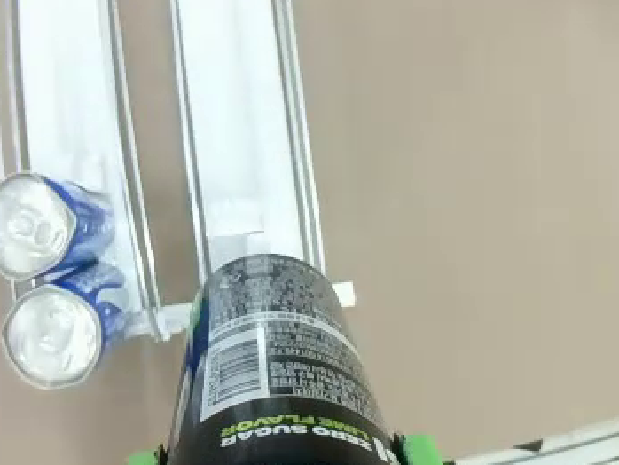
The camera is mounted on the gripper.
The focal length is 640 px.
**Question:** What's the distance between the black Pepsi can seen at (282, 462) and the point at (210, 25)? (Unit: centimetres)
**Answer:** Roughly 38.4 centimetres.

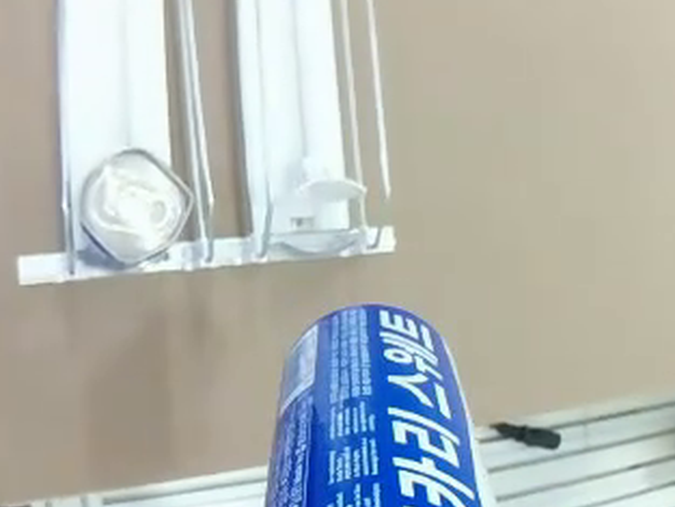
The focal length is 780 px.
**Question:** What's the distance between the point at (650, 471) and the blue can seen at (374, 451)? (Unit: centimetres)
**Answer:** Roughly 73.8 centimetres.

